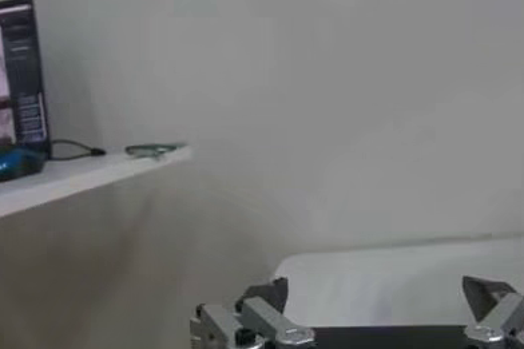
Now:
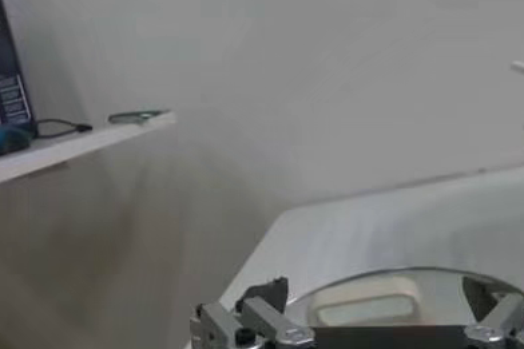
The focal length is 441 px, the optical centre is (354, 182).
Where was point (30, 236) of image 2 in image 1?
[26, 252]
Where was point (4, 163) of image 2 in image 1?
[15, 195]
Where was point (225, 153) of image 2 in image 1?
[235, 189]
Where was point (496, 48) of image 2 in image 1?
[518, 114]
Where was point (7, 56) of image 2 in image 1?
[32, 75]
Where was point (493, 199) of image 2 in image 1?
[506, 269]
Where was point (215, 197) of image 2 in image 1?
[220, 232]
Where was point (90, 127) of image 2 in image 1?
[103, 152]
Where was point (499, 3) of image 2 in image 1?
out of view
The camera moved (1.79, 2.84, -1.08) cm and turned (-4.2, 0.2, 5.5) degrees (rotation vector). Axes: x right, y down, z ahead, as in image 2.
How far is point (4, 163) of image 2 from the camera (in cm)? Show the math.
In image 1: (15, 195)
Lens distortion: too large to triangulate
Depth by eye ≈ 38.8 cm
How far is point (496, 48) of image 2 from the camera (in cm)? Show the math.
In image 1: (518, 114)
Lens distortion: small
Without the rotation = (518, 114) rotated by (4.2, -0.2, -5.5) degrees = (510, 65)
Shift in y = 65 - 48 = 17 px
Pixels from centre = 65 - 182 = -117 px
Depth = (focal length × move down - pixels from centre × move ahead) / shift = (441 × 2.84 - (-117) × (-1.08)) / 17 = (1252.44 - 126.36) / 17 = 1126.08 / 17 = 66.2 cm
